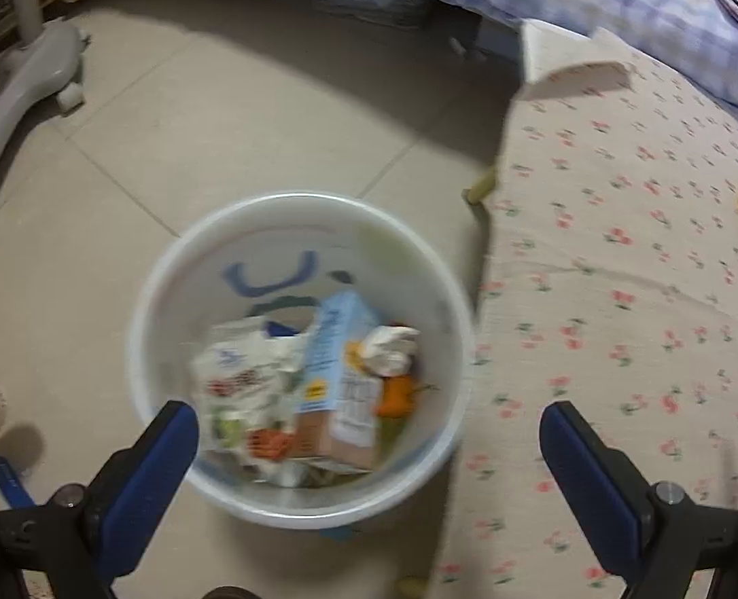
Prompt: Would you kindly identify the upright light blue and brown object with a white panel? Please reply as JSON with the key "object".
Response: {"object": "carton"}

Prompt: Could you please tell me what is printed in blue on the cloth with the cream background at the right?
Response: The print is reddish-pink, not blue.

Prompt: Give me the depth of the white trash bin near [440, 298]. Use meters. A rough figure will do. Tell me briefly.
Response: About 0.24 meters from the camera.

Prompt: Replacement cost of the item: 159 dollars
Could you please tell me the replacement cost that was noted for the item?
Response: The noted replacement cost is 159 dollars.

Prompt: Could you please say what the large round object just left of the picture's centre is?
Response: It is a trash bin with some rubbish inside.

